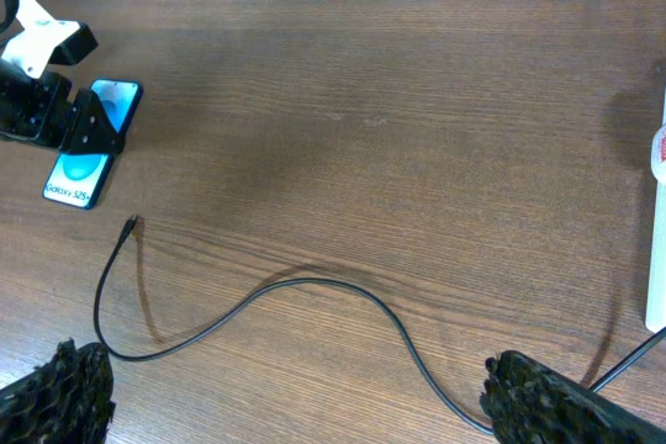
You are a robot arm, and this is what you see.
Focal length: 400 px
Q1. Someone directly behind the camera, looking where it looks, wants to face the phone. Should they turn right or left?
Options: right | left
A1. left

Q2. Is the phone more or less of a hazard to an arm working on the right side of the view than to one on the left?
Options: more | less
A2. less

